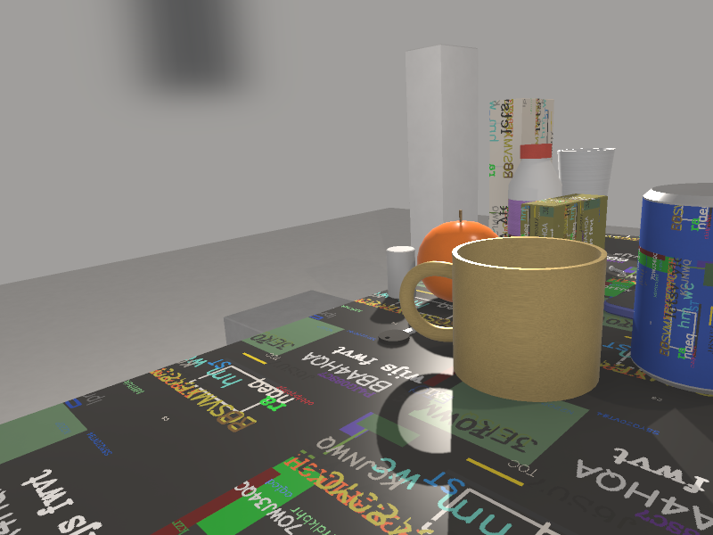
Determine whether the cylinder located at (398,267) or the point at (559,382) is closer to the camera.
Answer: The point at (559,382)
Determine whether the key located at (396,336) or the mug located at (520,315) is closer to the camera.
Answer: The mug
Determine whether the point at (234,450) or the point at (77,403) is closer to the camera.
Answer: The point at (234,450)
